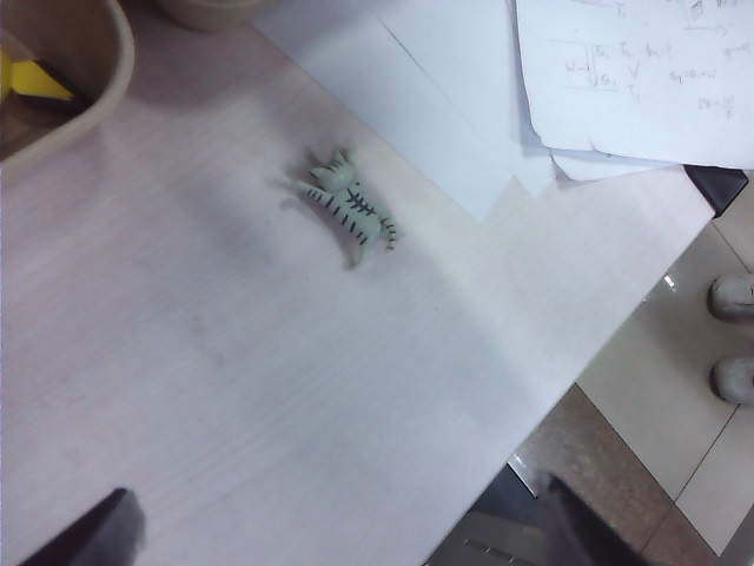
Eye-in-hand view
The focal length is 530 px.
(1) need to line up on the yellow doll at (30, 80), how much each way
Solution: left: 13.9cm / up: 4.6cm
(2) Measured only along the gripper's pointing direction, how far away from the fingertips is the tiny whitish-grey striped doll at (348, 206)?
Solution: 18.2cm
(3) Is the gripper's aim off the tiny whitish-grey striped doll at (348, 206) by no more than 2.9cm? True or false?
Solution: true
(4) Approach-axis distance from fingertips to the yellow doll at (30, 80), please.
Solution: 16.7cm
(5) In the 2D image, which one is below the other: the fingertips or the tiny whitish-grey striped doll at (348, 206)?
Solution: the fingertips
